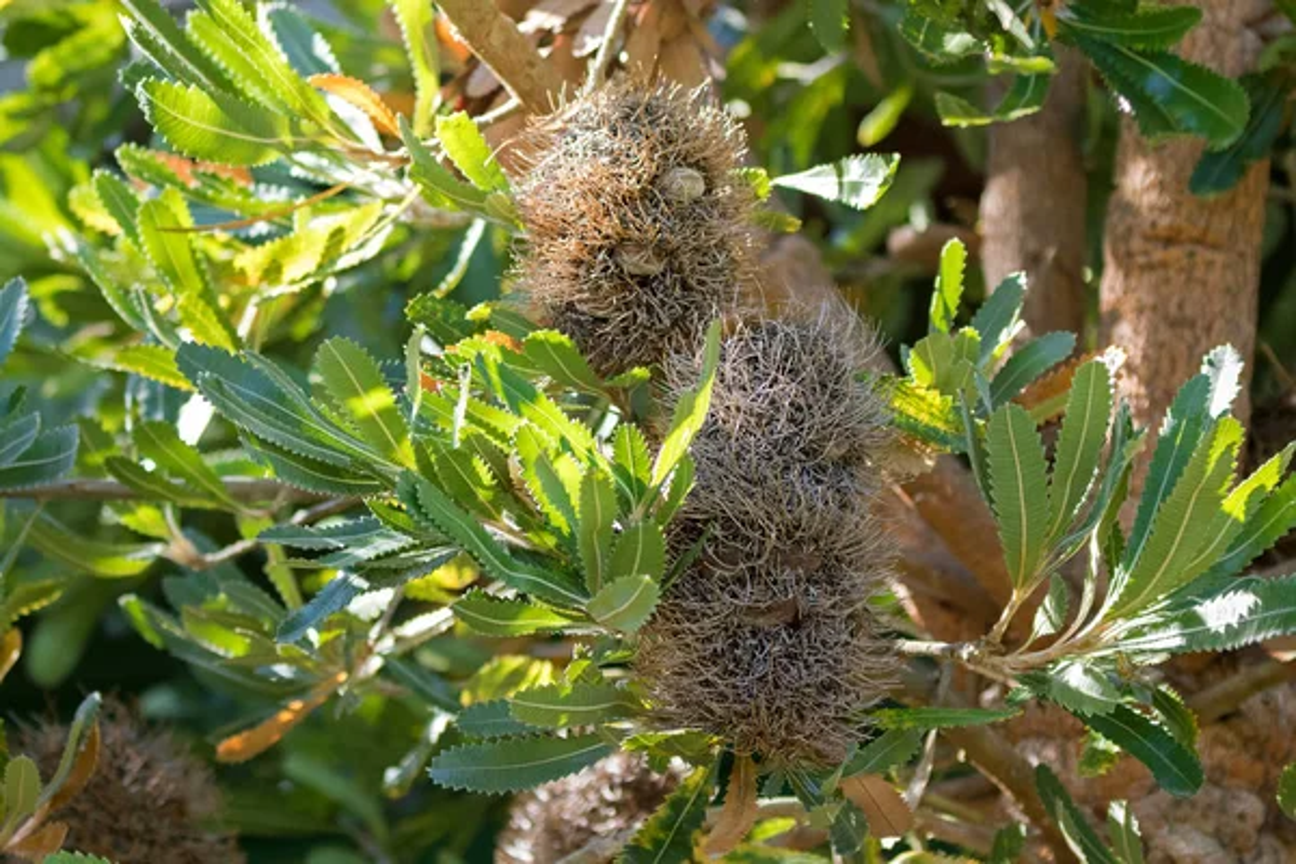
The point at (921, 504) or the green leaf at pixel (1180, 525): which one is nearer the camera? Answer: The green leaf at pixel (1180, 525).
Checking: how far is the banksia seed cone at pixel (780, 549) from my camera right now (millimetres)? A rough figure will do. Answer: 982 mm.
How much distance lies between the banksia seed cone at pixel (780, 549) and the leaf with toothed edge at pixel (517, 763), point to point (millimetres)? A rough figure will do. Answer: 140 mm.
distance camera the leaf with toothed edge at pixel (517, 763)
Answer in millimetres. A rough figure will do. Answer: 1019 mm.
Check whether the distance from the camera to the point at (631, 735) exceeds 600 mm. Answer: Yes.
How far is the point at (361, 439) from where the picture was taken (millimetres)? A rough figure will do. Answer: 992 mm.
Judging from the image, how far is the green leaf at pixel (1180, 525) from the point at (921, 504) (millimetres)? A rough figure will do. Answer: 323 mm.
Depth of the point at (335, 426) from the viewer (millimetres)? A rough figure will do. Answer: 993 mm.
